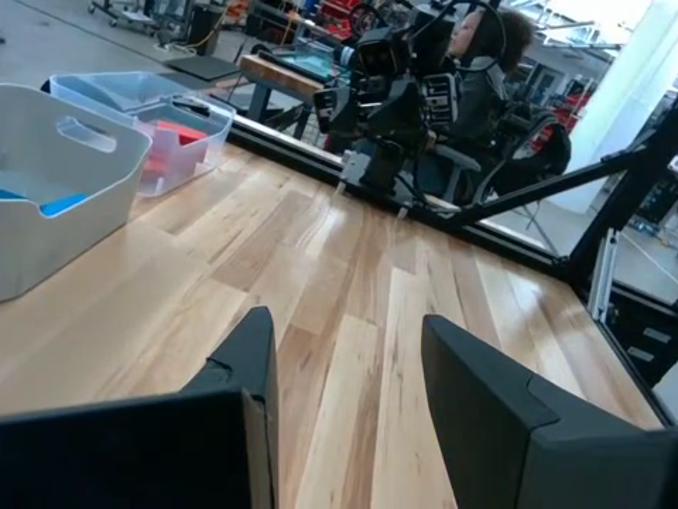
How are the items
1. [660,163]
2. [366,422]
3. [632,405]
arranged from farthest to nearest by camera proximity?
[660,163] > [632,405] > [366,422]

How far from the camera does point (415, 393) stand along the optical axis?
37.5 centimetres

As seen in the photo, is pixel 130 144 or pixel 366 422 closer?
pixel 366 422

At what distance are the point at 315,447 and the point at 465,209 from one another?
55.0cm

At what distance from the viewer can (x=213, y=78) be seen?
3.74m

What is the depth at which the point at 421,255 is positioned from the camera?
64.3cm

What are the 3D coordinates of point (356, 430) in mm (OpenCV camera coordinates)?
(12, 123, 319)

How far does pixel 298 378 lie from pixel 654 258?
157.43 inches

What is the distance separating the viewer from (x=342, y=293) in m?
0.47

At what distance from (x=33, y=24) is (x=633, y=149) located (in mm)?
4527

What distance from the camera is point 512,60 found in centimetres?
61.0

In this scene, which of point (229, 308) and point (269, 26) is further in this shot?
point (269, 26)

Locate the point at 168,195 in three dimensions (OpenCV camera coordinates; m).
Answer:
(-0.192, -0.066, 0.518)

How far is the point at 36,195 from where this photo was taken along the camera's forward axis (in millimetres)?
414

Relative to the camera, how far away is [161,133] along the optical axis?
17.87 inches

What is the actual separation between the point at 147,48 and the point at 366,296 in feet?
14.46

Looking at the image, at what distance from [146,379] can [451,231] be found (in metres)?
0.58

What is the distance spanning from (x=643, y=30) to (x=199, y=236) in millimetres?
4108

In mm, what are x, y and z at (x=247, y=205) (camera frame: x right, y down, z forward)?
(-113, -61, 572)

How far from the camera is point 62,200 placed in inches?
15.14

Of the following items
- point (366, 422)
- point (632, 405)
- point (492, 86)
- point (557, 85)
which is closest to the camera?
point (366, 422)

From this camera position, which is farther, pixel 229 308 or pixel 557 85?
pixel 557 85

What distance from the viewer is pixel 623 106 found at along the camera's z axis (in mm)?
3516
